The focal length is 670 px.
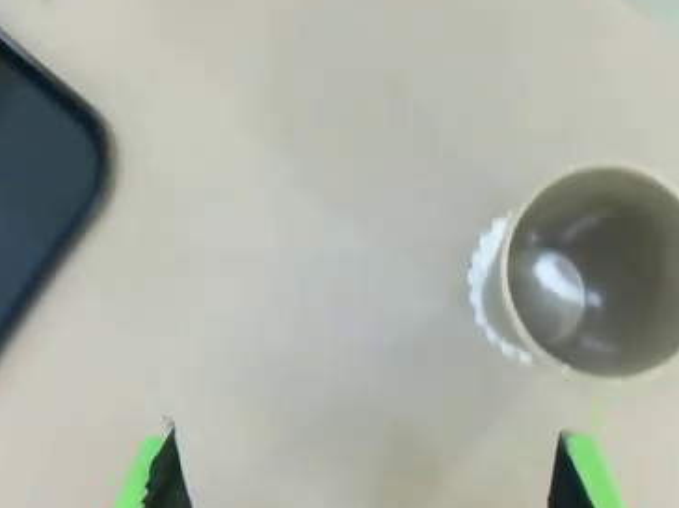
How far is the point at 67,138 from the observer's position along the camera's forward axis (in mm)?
436

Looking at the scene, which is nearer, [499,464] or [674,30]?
[499,464]

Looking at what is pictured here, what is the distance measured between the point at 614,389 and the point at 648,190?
6.86 inches

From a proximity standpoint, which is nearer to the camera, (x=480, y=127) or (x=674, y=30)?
(x=480, y=127)

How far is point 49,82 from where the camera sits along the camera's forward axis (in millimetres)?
433

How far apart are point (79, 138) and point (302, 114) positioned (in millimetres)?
155

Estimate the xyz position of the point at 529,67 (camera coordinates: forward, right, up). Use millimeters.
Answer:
(413, 122, 120)

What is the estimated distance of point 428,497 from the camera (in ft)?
1.262

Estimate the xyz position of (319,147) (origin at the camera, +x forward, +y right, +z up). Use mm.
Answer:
(419, -13, 66)

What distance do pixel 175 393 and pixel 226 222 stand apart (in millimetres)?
112

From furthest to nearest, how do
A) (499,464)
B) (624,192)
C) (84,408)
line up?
(84,408) → (499,464) → (624,192)

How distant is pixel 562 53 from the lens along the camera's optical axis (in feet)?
1.353

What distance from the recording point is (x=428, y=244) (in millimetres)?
404

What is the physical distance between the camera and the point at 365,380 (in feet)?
1.302

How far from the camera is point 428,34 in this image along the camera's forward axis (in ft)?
1.386

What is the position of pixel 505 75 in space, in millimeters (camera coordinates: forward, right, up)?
(414, 105, 115)

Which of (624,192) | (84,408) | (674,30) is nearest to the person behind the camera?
(624,192)

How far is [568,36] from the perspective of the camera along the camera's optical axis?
0.413 metres

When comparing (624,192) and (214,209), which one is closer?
(624,192)

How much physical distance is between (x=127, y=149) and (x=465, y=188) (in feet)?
0.728

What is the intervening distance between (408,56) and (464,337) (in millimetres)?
181

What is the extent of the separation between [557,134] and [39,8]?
0.385 m

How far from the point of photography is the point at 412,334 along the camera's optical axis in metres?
0.398
